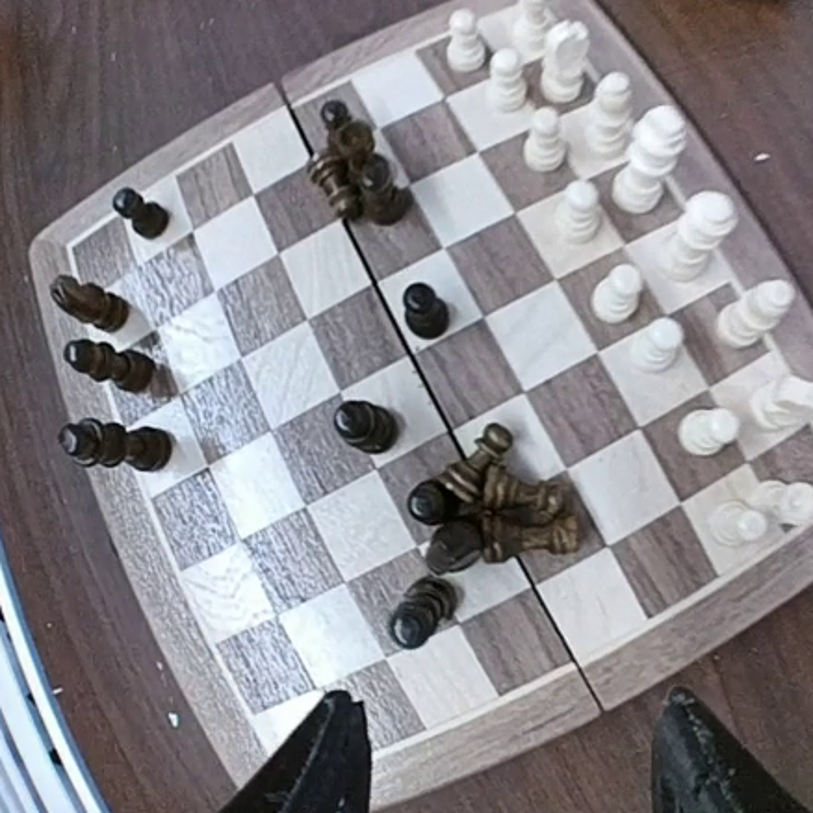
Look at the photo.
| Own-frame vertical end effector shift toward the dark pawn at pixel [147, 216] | up |
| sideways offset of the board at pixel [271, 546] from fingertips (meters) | 0.084 left |
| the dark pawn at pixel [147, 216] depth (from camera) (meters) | 0.224 |
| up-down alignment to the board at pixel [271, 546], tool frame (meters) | 0.052 down |
